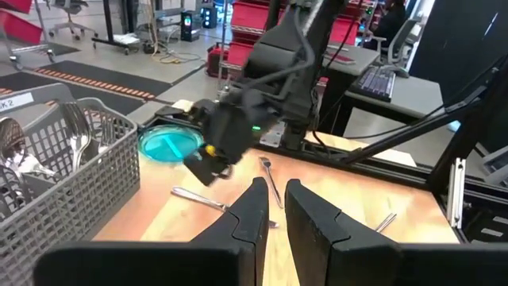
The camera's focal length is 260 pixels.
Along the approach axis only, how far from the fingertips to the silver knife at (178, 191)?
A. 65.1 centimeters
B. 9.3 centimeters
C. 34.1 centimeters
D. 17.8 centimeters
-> C. 34.1 centimeters
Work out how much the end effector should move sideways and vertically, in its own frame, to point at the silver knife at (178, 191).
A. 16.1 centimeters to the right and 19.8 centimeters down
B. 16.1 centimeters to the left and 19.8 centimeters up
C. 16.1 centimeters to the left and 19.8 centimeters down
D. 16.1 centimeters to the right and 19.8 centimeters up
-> C. 16.1 centimeters to the left and 19.8 centimeters down
